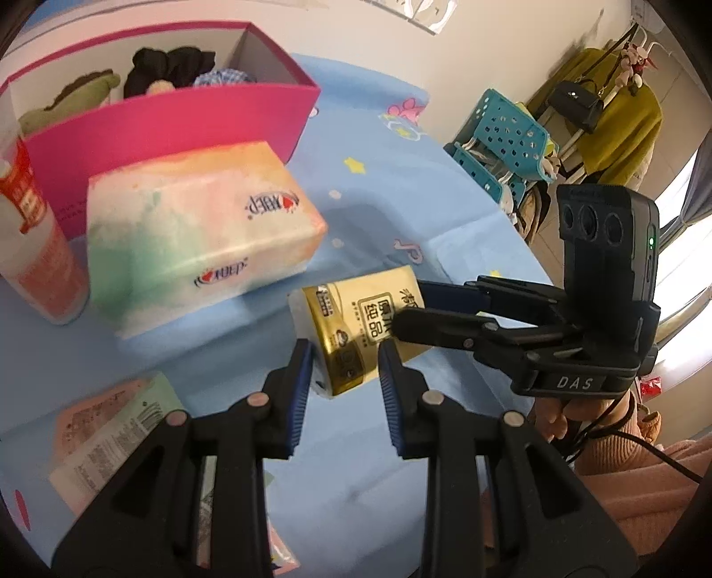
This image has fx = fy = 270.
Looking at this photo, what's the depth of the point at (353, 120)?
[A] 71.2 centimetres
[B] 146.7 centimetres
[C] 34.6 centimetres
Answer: [C] 34.6 centimetres
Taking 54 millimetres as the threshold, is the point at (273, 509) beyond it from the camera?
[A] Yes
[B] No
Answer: [A] Yes
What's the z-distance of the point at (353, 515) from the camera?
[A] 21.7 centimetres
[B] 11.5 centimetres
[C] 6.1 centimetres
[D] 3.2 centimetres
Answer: [B] 11.5 centimetres
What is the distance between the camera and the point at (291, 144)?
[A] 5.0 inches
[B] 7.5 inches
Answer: [B] 7.5 inches
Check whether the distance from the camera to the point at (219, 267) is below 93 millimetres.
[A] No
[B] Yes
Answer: [A] No
